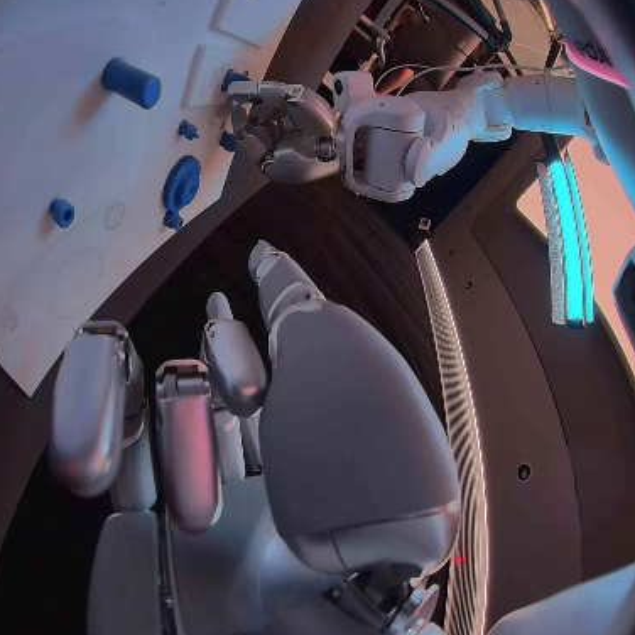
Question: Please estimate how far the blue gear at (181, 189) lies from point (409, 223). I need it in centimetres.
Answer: Roughly 312.4cm

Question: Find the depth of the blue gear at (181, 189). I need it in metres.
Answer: Roughly 0.220m

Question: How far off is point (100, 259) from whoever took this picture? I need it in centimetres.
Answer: Roughly 15.2cm

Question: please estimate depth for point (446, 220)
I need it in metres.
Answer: Roughly 2.756m

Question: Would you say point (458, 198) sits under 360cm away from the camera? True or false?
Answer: True

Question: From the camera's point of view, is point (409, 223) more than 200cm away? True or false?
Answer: True

